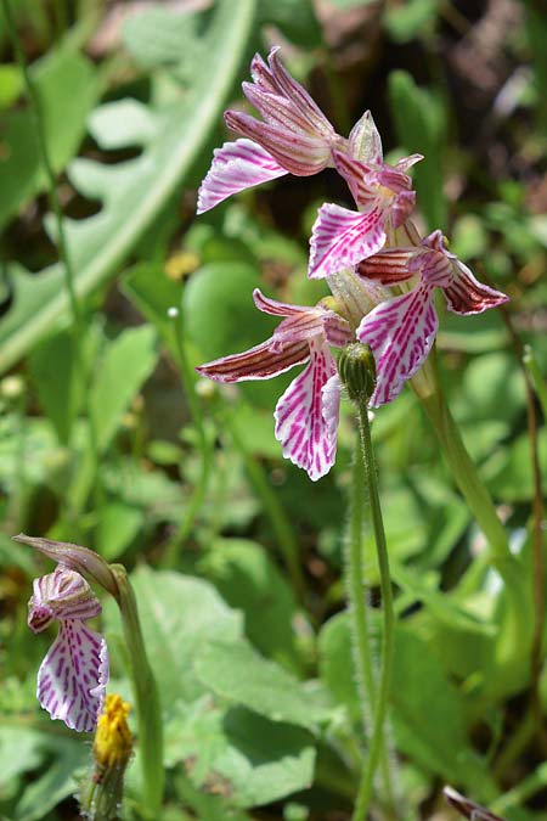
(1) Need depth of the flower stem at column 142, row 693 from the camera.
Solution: ~224 millimeters
